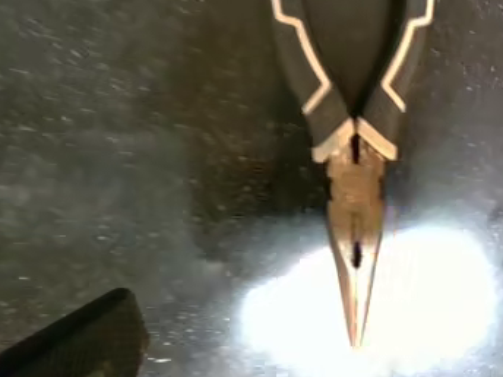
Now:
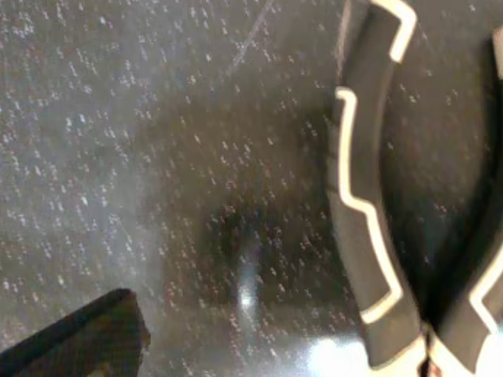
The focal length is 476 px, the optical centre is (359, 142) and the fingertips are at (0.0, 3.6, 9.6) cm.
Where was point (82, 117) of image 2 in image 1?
out of view
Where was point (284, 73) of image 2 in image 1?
out of view
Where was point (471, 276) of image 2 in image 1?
[381, 72]
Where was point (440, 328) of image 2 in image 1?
[364, 113]
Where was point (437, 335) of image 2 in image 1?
[362, 117]
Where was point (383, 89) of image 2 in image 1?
out of view
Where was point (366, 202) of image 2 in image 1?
[295, 19]
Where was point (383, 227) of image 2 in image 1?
[311, 39]
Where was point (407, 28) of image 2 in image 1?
out of view
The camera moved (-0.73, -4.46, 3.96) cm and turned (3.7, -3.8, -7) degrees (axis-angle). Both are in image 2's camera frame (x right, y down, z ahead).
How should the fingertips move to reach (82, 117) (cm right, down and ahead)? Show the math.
Same point in image 1: out of view, so can't triangulate
Depth ≈ 12.2 cm
Right of the camera = (x − centre x) × depth / focal length = (82 − 359) × 12.2 / 476 = -7.1 cm
Down from the camera = (y − centre y) × depth / focal length = (117 − 142) × 12.2 / 476 = -0.6 cm
Offset = (right, down, depth) − fingertips = (-7.1, -0.6, 12.2) − (0.0, 3.6, 9.6) = (-7.1, -4.2, 2.6) cm
If I closed now, would that point be between the fingertips? no
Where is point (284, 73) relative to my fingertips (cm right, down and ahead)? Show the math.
Same point in image 1: out of view, so can't triangulate
Depth ≈ 12.5 cm
Right of the camera = (x − centre x) × depth / focal length = (284 − 359) × 12.5 / 476 = -2.0 cm
Down from the camera = (y − centre y) × depth / focal length = (73 − 142) × 12.5 / 476 = -1.8 cm
Offset = (right, down, depth) − fingertips = (-2.0, -1.8, 12.5) − (0.0, 3.6, 9.6) = (-2.0, -5.4, 2.9) cm
If I closed now, would that point be between the fingertips? no
